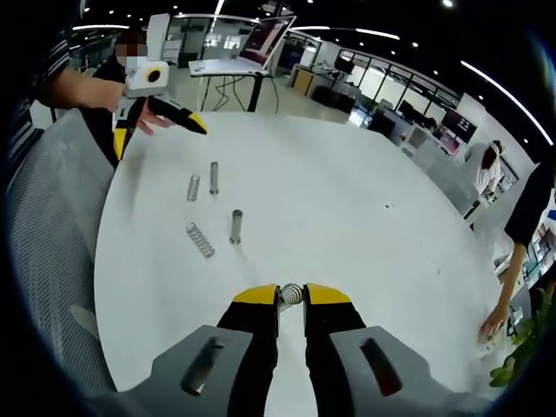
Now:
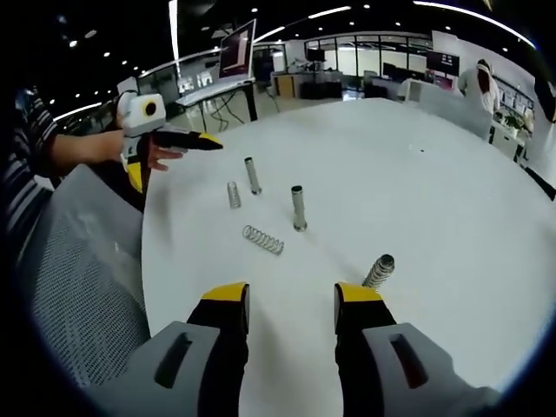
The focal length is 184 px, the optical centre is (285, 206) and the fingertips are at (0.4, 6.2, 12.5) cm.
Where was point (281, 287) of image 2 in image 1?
[200, 286]
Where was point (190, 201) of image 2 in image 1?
[158, 176]
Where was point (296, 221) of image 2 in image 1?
[232, 235]
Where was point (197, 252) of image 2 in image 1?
[148, 230]
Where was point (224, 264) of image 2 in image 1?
[164, 250]
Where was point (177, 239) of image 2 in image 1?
[137, 210]
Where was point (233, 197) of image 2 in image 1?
[192, 189]
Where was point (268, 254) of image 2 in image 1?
[200, 254]
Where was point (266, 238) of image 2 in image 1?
[203, 240]
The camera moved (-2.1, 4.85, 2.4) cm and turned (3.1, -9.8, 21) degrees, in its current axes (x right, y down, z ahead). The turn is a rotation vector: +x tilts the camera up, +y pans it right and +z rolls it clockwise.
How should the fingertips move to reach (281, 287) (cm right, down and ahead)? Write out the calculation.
In image 1: (200, 286)
Lens distortion: too large to triangulate
Estimated depth ~ 16.5 cm
Right of the camera ~ -0.4 cm
Down from the camera ~ 7.9 cm
From the fingertips = (right, down, depth) - fingertips = (-0.4, 7.9, 16.5) - (0.4, 6.2, 12.5) = (-0.8, 1.7, 4.0) cm
Would the fingertips close on that exact spot? no
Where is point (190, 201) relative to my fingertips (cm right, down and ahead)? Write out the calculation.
In image 1: (158, 176)
Lens distortion: too large to triangulate
Estimated depth ~ 28.6 cm
Right of the camera ~ -16.2 cm
Down from the camera ~ -0.7 cm
From the fingertips = (right, down, depth) - fingertips = (-16.2, -0.7, 28.6) - (0.4, 6.2, 12.5) = (-16.6, -6.9, 16.1) cm
Would the fingertips close on that exact spot? no
